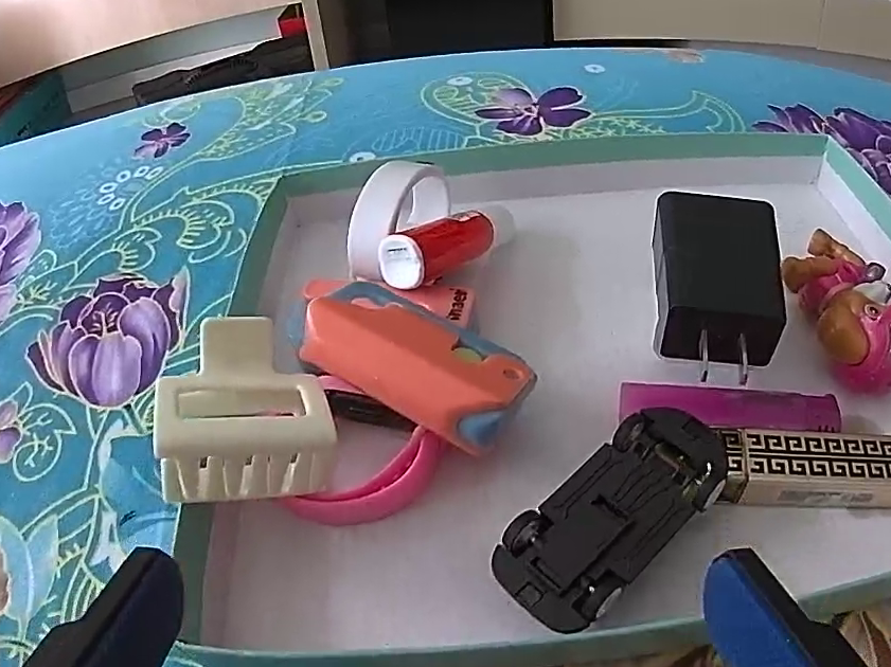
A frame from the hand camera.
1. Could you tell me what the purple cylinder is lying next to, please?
The box with the maze-like pattern
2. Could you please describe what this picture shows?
A shallow tray with a white inside holds an assortment of small items, including toys, a charger and a hair claw clip, with dark and blue gripper tips visible at the bottom edge.
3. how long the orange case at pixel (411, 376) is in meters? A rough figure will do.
around 0.07 meters
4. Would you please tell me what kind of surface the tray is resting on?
It rests on a blue surface patterned with purple flowers.
